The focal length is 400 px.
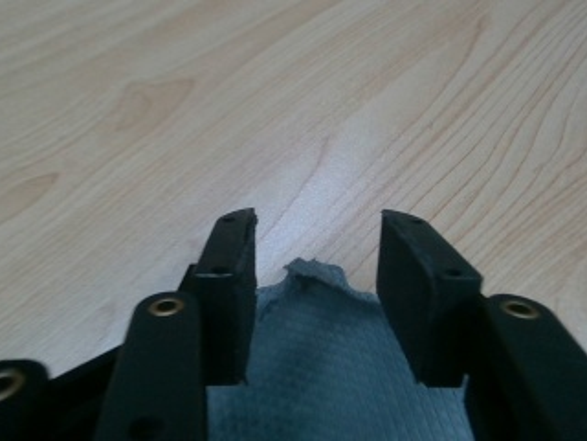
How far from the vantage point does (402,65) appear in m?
0.181

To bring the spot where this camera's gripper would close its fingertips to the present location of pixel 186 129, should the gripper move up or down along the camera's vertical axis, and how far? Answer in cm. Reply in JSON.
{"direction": "up", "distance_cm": 4.4}

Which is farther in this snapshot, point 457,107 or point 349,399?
point 457,107

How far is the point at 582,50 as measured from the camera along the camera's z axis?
0.192 metres

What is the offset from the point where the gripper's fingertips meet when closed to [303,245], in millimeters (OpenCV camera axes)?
(-2, 1, 22)

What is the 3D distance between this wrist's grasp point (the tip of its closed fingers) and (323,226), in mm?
27

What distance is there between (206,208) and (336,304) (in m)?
0.056

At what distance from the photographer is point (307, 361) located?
0.388 feet

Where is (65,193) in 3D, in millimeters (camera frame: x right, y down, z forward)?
(-83, -10, 141)

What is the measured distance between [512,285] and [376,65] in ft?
0.356

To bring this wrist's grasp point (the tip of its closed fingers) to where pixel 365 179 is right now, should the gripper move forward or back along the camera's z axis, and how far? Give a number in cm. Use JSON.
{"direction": "forward", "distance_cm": 3.6}

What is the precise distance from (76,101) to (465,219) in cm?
16.1

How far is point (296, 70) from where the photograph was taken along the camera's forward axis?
176 millimetres

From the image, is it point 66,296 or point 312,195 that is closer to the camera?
point 66,296

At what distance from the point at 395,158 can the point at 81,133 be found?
0.407 ft

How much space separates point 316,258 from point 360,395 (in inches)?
1.73

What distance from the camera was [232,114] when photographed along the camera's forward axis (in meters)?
0.163

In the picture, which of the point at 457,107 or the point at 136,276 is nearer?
the point at 136,276

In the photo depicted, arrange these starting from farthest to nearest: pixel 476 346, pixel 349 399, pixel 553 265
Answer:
pixel 553 265 → pixel 349 399 → pixel 476 346

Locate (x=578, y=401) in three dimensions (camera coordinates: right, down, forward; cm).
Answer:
(3.5, 2.3, 5.0)

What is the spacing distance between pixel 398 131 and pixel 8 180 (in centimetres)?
15.1

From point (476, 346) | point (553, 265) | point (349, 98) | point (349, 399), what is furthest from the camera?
point (349, 98)

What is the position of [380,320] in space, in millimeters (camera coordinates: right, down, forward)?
(27, 31, 124)

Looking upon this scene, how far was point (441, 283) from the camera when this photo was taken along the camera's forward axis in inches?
2.87

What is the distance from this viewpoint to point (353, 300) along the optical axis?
127 mm

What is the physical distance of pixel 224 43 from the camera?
7.21 inches

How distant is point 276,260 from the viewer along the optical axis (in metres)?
0.133
